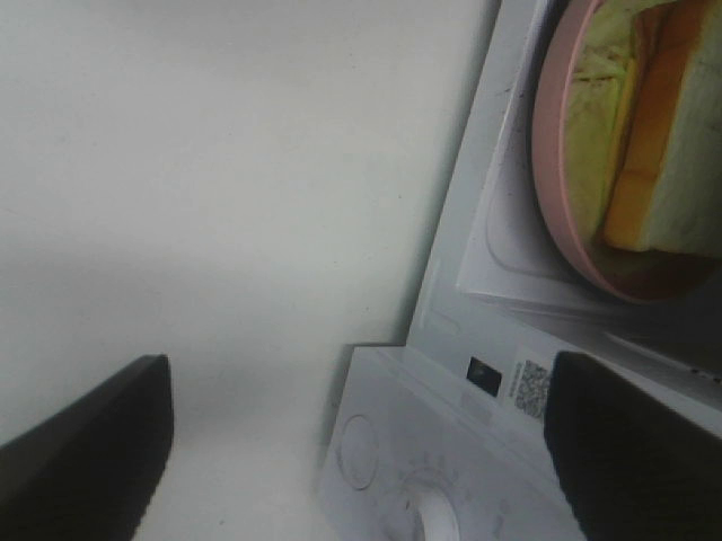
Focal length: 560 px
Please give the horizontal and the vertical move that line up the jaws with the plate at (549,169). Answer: Right by 97mm, up by 9mm
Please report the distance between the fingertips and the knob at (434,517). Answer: Approx. 137mm
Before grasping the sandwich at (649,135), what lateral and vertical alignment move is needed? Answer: Right by 148mm, up by 23mm
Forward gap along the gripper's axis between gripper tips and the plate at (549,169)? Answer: Approx. 171mm
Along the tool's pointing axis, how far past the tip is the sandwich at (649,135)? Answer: Approx. 182mm
